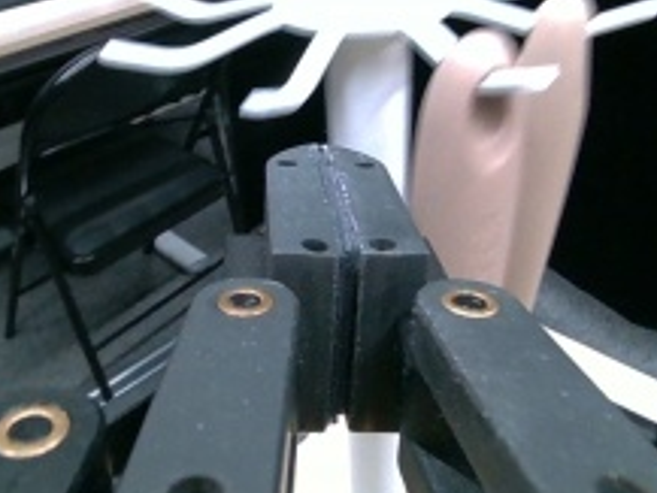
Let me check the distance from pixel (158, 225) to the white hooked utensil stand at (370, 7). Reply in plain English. approx 117.5 centimetres
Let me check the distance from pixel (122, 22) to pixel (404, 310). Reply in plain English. approx 130.7 centimetres
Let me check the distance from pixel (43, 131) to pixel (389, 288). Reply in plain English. approx 103.3 centimetres
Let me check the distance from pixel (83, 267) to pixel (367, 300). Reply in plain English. approx 115.4 centimetres
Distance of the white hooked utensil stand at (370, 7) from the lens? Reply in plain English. The depth is 13.3 centimetres.
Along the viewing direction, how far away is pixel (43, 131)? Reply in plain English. Looks like 99.4 centimetres.
